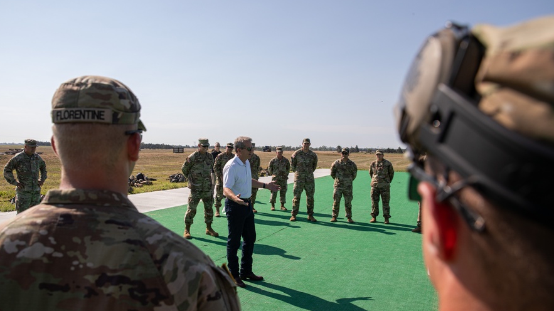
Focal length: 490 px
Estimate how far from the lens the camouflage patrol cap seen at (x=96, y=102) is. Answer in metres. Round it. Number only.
1.04
